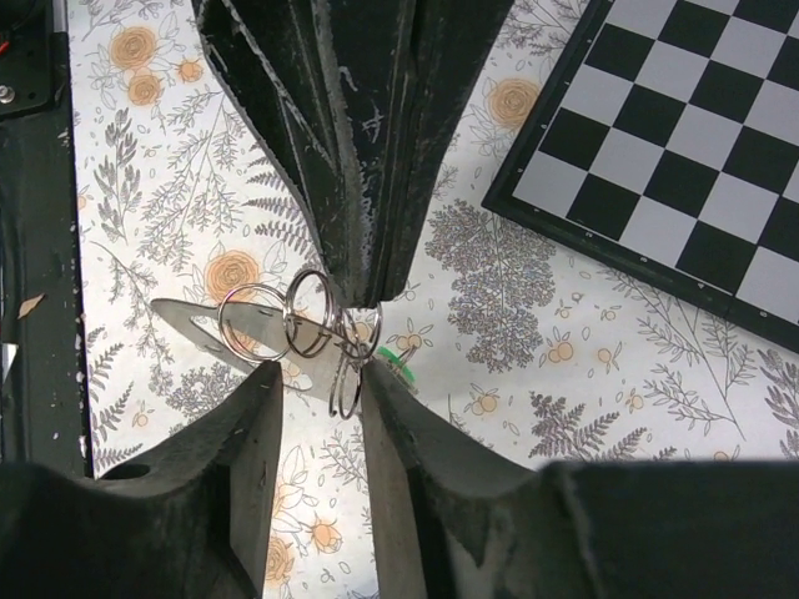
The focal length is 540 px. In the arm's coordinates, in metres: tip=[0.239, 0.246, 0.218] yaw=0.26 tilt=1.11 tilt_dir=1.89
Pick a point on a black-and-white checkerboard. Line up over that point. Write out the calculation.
Black-and-white checkerboard: pixel (677, 165)
Spot straight below the gripper: (364, 406)
Gap right in the image ≈ 0.204 m
Gap up in the image ≈ 0.148 m
Image right, in the arm's axes = (cos(yaw), sin(yaw)) = (cos(0.26), sin(0.26)) = (0.966, 0.257)
Image up, in the arm's axes = (-sin(yaw), cos(yaw)) = (-0.257, 0.966)
Move = gap right × image right + gap up × image up = 0.204 × (0.966, 0.257) + 0.148 × (-0.257, 0.966) = (0.159, 0.195) m
New position = tip + move = (0.239, 0.246) + (0.159, 0.195) = (0.398, 0.441) m
Distance to move = √(0.159² + 0.195²) = 0.252 m
Lined up before moving (within 0.02 m)? 0.252 ≥ 0.02, so no
